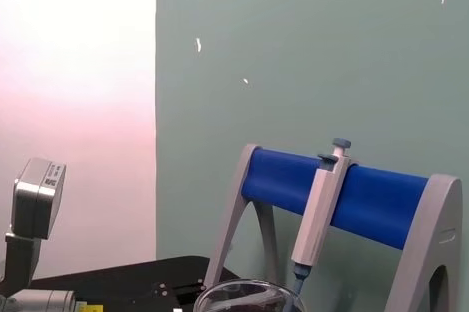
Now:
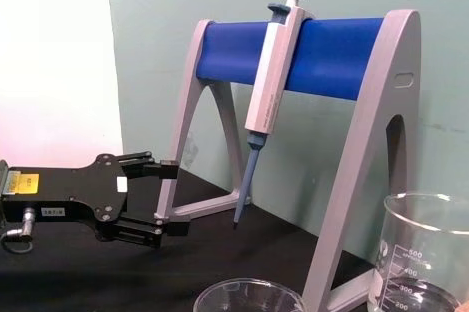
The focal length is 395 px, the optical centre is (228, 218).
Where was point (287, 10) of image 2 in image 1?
[335, 160]
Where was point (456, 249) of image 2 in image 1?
out of view
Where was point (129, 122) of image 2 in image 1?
[165, 209]
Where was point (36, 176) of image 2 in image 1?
[101, 307]
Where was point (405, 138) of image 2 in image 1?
[448, 283]
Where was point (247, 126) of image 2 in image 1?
[293, 258]
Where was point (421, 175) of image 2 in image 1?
[462, 310]
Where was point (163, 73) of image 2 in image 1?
[203, 172]
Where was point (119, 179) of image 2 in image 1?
[175, 311]
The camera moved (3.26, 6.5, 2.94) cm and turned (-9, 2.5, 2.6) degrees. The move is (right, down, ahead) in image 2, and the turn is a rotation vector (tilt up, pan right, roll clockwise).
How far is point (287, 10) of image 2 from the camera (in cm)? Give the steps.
Match in image 1: (335, 160)
Lens distortion: small
With the camera's turn undone = (335, 160) rotated by (9, -2.5, -2.6) degrees = (316, 91)
Disparity in y = 91 − 10 = 81 px
Pixels from centre = 91 − 218 = -127 px
Depth = (focal length × move down − pixels from centre × move ahead) / disparity = (395 × 6.5 − (-127) × 2.94) / 81 = (2567.5 − (-373.38)) / 81 = 2940.88 / 81 = 36.3 cm
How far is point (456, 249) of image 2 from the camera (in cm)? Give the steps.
Match in image 1: out of view, so can't triangulate
Depth by eye ≈ 30.7 cm
